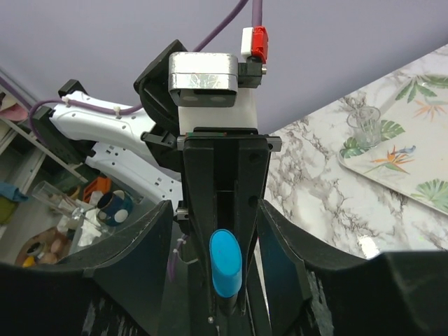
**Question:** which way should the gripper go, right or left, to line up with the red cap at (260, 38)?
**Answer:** right

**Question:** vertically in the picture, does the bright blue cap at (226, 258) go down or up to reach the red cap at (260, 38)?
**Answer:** up

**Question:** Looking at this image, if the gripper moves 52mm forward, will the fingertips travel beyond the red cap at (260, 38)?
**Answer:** no

